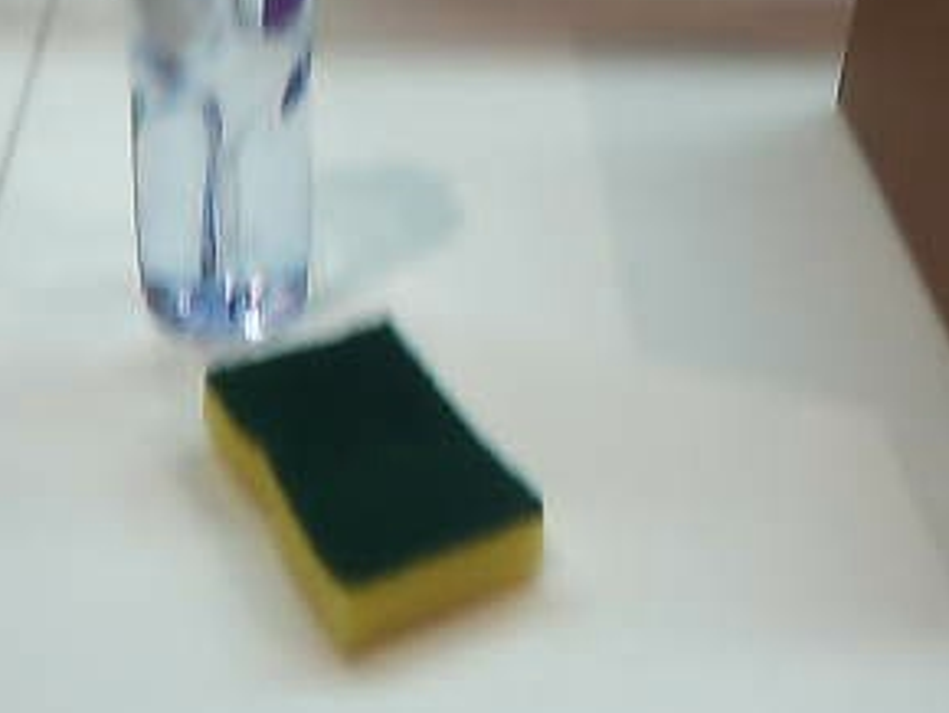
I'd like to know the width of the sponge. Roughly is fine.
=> 69 mm
